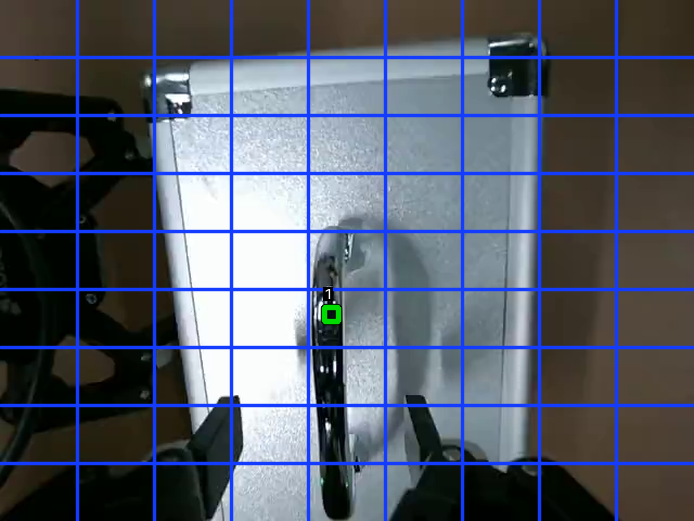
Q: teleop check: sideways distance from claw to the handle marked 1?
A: right by 0.3 cm
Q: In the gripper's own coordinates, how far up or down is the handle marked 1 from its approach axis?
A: up by 3.9 cm
